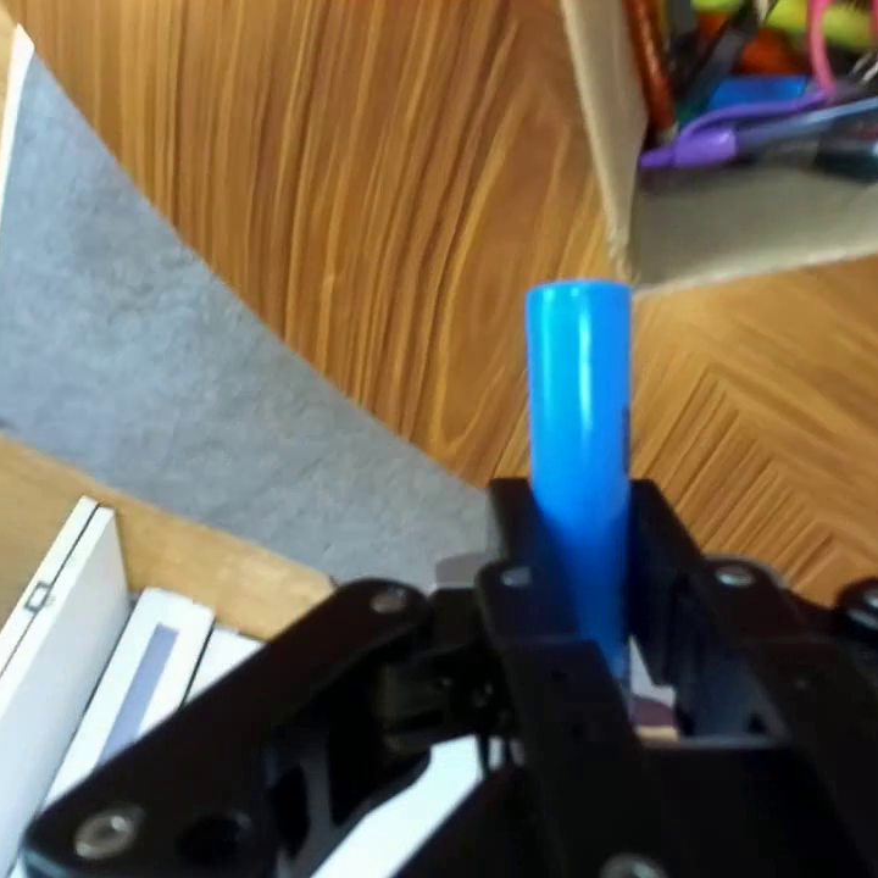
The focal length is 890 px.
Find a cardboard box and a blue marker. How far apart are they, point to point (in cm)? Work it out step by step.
Cardboard box: at (734, 221), depth ~ 27.1 cm
Blue marker: at (578, 309), depth ~ 15.2 cm
Difference in the image plane ~ 8.2 cm
Depth difference = 27.1 - 15.2 = 11.9 cm
Straight-line distance = sqrt(difference in the image plane**2 + depth difference**2) = sqrt(8.2**2 + 11.9**2) = 14.5 cm
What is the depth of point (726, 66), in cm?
27.4
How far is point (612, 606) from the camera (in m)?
0.154
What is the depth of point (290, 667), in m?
0.106
